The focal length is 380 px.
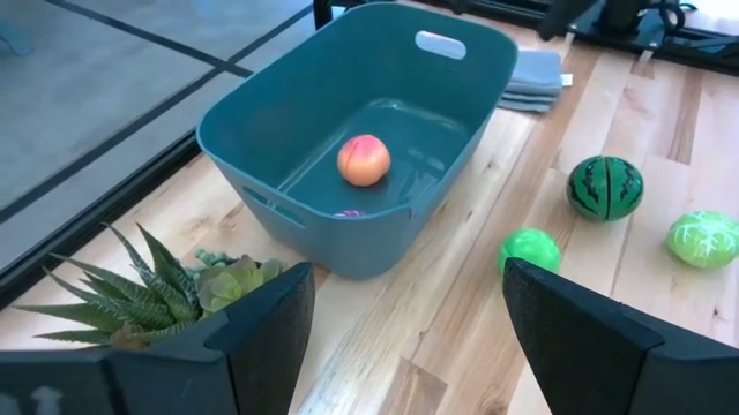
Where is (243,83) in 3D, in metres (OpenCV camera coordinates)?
(-0.111, -0.110, 0.319)

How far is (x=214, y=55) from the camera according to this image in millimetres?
2045

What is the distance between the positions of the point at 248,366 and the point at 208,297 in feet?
0.668

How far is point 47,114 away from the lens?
5.776 ft

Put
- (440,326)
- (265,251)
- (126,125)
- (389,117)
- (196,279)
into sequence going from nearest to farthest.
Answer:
(196,279), (440,326), (265,251), (389,117), (126,125)

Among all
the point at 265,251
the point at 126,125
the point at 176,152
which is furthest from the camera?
the point at 126,125

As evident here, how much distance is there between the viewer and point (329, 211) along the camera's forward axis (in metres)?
0.384

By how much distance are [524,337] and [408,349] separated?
8.68 inches

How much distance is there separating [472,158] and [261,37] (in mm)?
2118

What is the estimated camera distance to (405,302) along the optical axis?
12.79 inches

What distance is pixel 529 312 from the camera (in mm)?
91

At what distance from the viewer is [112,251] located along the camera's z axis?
1.177ft

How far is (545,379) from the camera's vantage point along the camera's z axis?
0.085m

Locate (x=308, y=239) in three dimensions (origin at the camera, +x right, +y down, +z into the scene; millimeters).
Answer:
(-50, 21, 291)

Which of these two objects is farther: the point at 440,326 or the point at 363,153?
the point at 363,153

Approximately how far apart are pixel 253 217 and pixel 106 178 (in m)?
1.479

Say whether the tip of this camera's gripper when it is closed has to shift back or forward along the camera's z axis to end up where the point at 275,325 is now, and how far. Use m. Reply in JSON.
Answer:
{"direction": "back", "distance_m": 0.034}

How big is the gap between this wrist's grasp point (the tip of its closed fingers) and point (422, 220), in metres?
0.203

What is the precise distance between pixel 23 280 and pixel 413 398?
0.357 meters

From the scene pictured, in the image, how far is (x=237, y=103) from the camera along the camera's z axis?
0.320m

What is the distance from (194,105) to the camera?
177.9 cm

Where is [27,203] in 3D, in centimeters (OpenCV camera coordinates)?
(-133.6, -3.1, 142.9)

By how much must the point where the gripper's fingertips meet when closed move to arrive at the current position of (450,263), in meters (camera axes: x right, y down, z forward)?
(0.062, 0.029, 0.238)

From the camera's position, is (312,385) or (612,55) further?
(612,55)

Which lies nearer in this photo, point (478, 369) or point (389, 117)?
point (478, 369)

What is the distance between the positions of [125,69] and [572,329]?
247.0 centimetres

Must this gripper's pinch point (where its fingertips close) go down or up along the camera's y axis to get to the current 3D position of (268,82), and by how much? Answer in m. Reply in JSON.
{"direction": "up", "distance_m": 0.138}
